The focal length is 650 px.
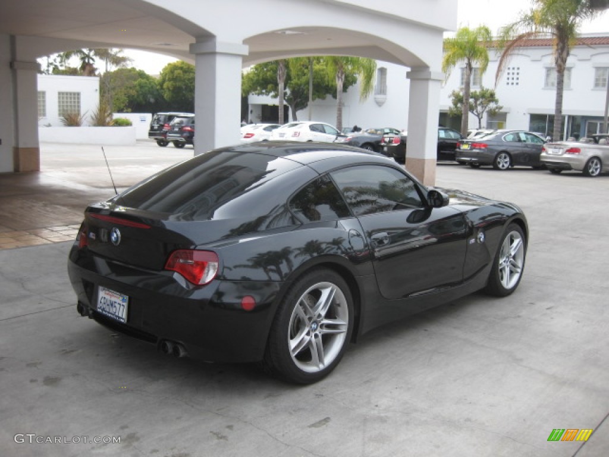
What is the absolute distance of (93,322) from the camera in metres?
5.30

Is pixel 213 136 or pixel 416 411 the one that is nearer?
pixel 416 411

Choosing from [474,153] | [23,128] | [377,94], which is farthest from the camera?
[377,94]

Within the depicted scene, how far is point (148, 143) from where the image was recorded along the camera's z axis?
36.9m

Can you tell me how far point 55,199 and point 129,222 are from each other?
8087 mm

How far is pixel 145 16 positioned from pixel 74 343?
26.7ft

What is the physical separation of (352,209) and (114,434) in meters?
2.21

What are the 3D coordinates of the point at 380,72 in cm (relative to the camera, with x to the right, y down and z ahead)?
(539, -1100, 4606)

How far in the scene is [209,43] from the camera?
29.7 feet

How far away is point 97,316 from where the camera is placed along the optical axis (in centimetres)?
434

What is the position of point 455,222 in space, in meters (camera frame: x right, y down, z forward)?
(1.26, -0.05, 5.47)

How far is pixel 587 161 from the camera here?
20.4 meters

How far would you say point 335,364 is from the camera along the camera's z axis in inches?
173

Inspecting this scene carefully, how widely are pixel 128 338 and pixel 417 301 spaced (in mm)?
2217

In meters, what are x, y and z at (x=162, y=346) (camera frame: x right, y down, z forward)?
(-0.86, 0.71, 3.96)

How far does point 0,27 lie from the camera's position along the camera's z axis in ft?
44.4

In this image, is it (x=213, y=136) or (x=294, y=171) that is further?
(x=213, y=136)

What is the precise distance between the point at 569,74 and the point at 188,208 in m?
39.1

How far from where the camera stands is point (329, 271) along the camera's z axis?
4312mm

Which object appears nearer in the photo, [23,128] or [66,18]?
[66,18]

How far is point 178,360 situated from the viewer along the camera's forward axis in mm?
4574

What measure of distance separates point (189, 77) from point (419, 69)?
44.0 meters

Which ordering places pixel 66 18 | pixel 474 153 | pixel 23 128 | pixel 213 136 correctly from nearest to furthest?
pixel 213 136 < pixel 66 18 < pixel 23 128 < pixel 474 153
